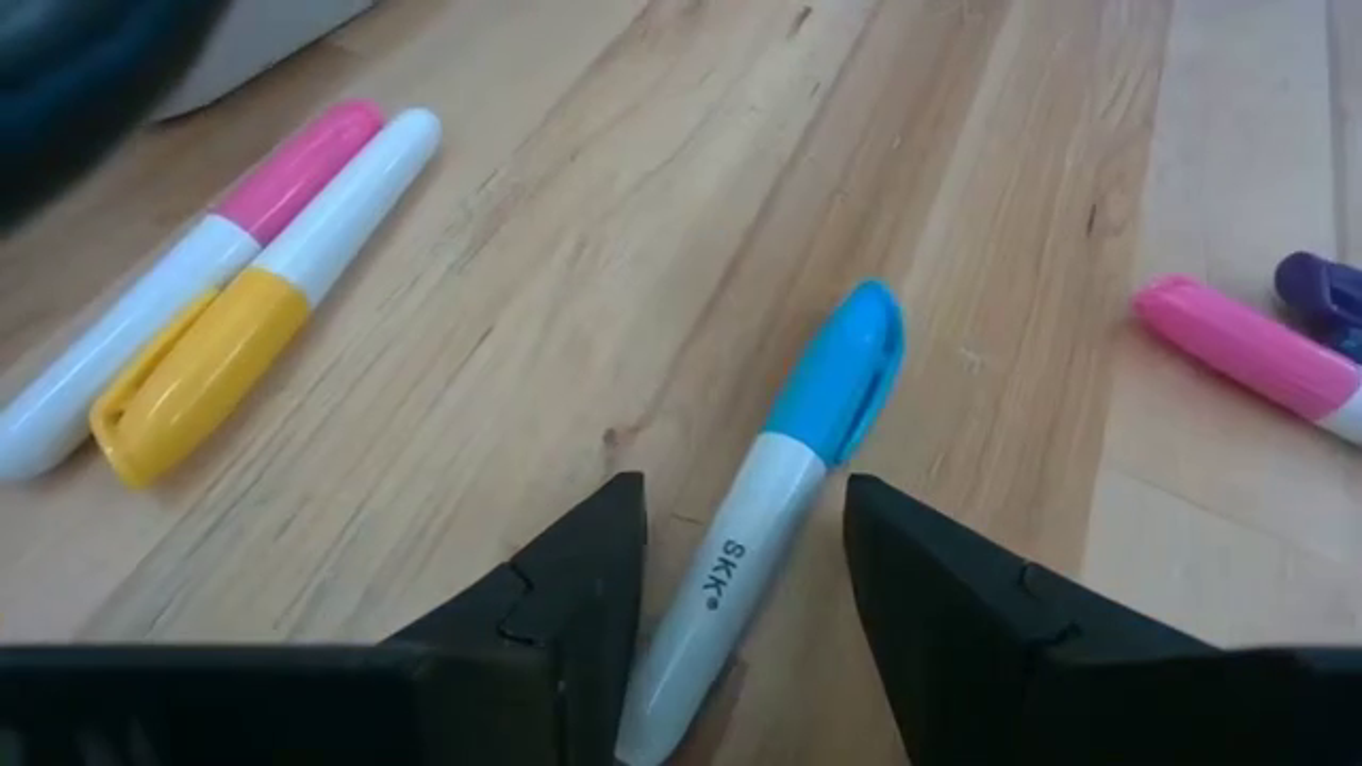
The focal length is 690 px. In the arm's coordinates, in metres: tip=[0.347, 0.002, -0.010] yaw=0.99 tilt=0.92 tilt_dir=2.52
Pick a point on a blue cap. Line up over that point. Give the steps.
Blue cap: at (833, 381)
Going straight down, the gripper lands at: (749, 510)
Error right in the picture ≈ 0.014 m
Error up in the picture ≈ 0.020 m
Picture right, in the arm's axes = (cos(yaw), sin(yaw)) = (cos(0.99), sin(0.99)) = (0.549, 0.836)
Picture up, in the arm's axes = (-sin(yaw), cos(yaw)) = (-0.836, 0.549)
Move = error right * picture right + error up * picture up = 0.014 * (0.549, 0.836) + 0.020 * (-0.836, 0.549) = (-0.009, 0.023) m
Target = tip + move = (0.347, 0.002) + (-0.009, 0.023) = (0.338, 0.025) m
Length of the move = sqrt((-0.009)^2 + 0.023^2) = 0.025 m
Lined up before moving (within 0.02 m)? 0.025 >= 0.02, so no
